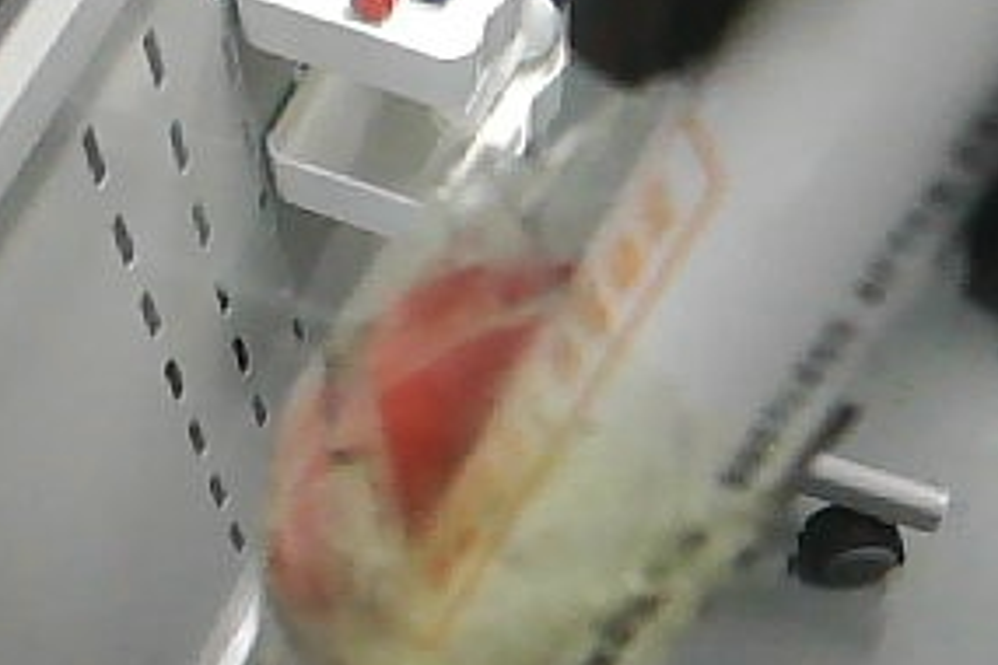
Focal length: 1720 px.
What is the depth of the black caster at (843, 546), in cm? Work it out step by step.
True span ≈ 7.3 cm
Endpoints: (796, 546), (901, 546)
Span in the image = 901 - 796 = 105 px
Depth = focal length · true span / span in the image = 1720 · 7.3 / 105 = 119.6 cm
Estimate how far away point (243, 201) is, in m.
0.629
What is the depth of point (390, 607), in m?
0.090
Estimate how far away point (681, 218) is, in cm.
7.4
